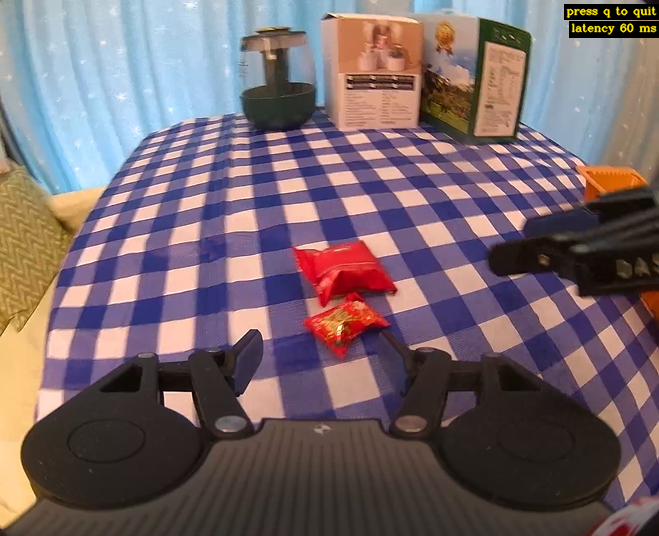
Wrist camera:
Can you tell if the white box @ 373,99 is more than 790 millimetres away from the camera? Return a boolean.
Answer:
False
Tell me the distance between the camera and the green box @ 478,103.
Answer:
365 millimetres
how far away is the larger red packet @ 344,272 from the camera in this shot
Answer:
200 millimetres
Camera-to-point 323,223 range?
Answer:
276 millimetres
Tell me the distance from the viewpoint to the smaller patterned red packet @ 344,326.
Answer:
183 millimetres
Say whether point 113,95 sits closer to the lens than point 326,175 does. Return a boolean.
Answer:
False
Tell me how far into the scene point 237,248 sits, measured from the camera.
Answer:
255 millimetres
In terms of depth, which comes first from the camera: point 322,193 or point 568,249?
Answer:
Point 568,249
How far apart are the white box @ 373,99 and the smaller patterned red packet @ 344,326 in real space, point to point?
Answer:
376 millimetres
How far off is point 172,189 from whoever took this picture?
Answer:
333 millimetres
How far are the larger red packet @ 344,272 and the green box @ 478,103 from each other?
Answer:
360 millimetres
